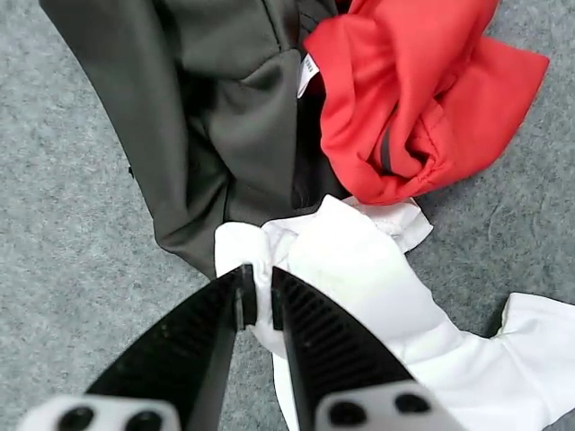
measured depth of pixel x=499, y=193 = 25.1 cm.
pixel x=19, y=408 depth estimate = 26.8 cm.
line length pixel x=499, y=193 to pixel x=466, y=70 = 7.8 cm.
